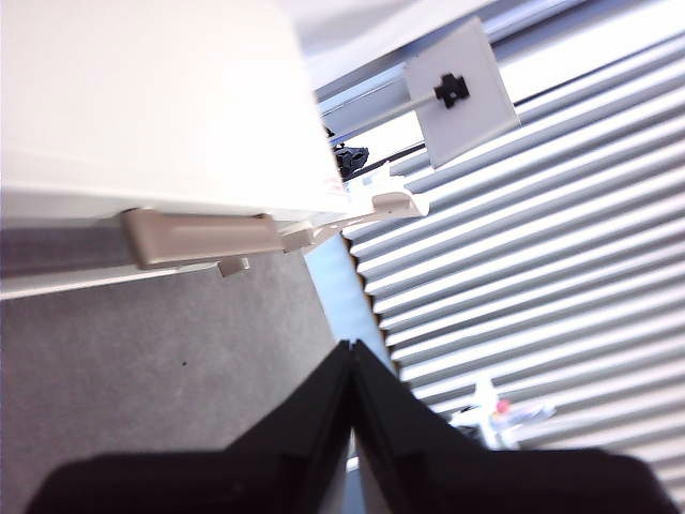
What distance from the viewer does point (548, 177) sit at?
2596mm

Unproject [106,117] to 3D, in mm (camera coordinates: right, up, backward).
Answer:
(-106, 61, -212)

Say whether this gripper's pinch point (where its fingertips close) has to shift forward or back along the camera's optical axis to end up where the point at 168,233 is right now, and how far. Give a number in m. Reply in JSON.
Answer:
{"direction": "forward", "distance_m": 0.112}

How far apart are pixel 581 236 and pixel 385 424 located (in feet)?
9.19

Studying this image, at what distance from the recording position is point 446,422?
8.6cm

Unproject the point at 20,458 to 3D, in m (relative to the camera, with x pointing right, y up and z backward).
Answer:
(-0.213, -0.130, -0.314)

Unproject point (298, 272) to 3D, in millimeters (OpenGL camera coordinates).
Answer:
(-85, -24, -784)

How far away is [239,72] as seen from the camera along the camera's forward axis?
340 millimetres

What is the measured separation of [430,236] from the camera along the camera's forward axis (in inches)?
110.20

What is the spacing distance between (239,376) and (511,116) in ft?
2.53

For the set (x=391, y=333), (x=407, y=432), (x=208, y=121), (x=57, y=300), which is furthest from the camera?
(x=391, y=333)

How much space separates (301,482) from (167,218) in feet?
0.65

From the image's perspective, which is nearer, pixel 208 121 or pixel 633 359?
pixel 208 121

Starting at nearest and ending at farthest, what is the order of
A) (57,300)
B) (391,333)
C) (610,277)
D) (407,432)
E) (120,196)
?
(407,432), (120,196), (57,300), (610,277), (391,333)

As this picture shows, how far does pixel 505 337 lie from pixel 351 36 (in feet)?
6.87

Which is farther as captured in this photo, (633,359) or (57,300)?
(633,359)

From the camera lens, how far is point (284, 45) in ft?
1.47

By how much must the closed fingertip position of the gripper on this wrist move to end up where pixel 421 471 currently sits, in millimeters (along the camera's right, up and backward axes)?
(7, 5, 68)

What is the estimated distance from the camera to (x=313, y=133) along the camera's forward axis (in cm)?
44.1

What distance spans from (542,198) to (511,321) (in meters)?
0.70

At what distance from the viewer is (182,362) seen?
476 millimetres

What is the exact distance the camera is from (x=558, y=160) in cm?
257.9

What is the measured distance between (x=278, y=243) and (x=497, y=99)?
843 mm

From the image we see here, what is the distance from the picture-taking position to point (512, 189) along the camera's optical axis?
103.97 inches

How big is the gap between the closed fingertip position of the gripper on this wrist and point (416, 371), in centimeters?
291.4

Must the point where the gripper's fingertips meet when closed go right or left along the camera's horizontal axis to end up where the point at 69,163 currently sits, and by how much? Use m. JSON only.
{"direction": "left", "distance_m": 0.109}

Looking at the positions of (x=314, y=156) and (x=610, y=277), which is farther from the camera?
(x=610, y=277)
